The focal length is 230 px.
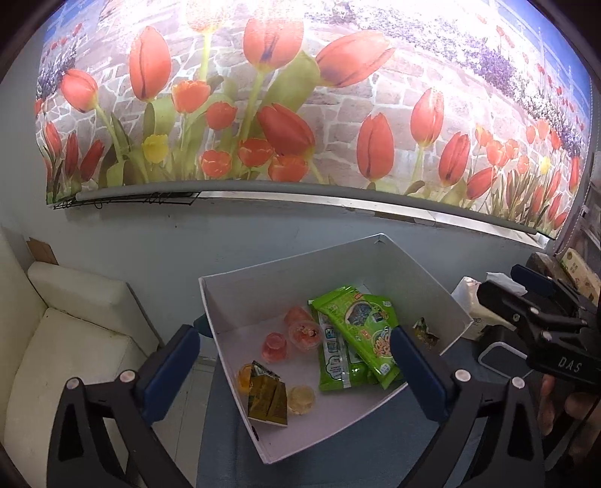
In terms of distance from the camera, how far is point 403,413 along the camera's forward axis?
244mm

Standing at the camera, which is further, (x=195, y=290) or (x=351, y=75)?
(x=195, y=290)

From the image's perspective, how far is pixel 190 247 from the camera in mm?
459

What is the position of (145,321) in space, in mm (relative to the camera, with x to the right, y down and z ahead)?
(-514, 213, 644)

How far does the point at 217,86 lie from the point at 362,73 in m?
0.197

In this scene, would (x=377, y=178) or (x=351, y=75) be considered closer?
(x=351, y=75)

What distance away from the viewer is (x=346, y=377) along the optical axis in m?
0.270

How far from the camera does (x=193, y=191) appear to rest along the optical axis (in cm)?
32.4

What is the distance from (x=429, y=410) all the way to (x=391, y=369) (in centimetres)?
21.3

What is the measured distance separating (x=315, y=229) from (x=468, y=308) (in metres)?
0.319

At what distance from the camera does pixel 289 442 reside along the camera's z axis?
8.48 inches

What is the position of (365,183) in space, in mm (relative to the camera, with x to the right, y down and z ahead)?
(103, -115, 324)

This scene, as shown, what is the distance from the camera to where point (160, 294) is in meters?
0.562

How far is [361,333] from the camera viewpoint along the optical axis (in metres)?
0.278

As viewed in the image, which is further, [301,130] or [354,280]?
[354,280]

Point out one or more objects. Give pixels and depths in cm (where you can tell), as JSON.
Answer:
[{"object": "white cardboard box", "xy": [244, 300], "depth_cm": 30.3}, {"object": "tulip-print blind", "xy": [301, 94], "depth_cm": 24.9}, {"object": "white tissue pack", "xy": [473, 297]}, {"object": "white cushioned seat", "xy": [68, 338]}, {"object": "small packet", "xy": [426, 332]}, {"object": "olive-brown packet", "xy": [269, 400], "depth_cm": 23.9}]

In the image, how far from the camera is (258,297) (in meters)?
0.311

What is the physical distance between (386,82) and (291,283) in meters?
0.320
